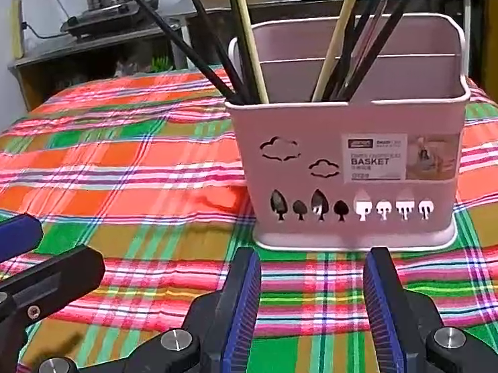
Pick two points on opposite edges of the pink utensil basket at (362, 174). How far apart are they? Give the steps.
True size: about 13.4 cm
Opposite edges: (235, 133), (462, 131)
Apparent size = sqrt((462 - 235)^2 + (133 - 131)^2) = 227 px
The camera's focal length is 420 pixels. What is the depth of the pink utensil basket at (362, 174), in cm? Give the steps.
Distance = focal length * true size / apparent size = 420 * 13.4 / 227 = 24.8 cm
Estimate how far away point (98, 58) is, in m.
1.443
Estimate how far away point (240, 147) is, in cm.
25.4
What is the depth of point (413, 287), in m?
0.237
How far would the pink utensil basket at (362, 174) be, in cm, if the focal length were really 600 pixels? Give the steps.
Distance = focal length * true size / apparent size = 600 * 13.4 / 227 = 35.4 cm
